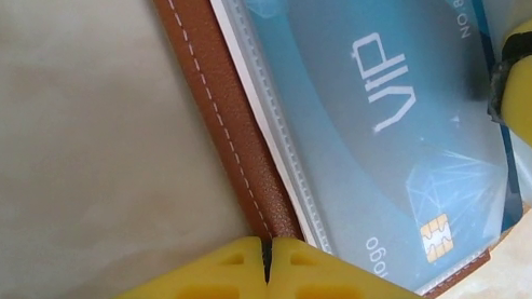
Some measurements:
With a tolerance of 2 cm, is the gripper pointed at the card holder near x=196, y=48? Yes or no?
no
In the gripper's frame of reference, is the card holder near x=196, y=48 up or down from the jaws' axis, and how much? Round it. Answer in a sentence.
Go 5 cm up.
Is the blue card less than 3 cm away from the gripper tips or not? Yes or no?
no
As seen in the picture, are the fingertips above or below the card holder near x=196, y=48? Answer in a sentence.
The fingertips appear below the card holder near x=196, y=48 in the picture.
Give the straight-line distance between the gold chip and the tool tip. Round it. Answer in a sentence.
I estimate 4 cm.
